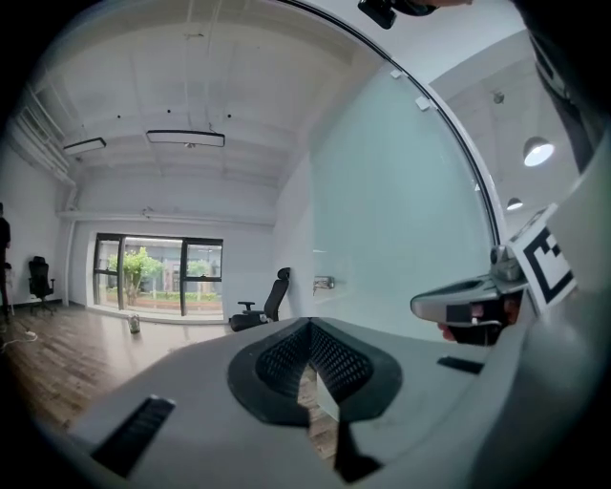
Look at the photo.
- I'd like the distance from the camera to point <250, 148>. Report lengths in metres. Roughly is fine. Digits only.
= 2.29
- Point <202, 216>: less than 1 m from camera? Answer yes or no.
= no
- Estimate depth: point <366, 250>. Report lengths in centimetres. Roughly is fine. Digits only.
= 65
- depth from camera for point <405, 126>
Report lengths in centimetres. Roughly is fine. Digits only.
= 45
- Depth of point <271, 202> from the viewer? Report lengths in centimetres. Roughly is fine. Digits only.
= 305
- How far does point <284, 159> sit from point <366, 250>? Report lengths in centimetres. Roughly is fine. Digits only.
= 277
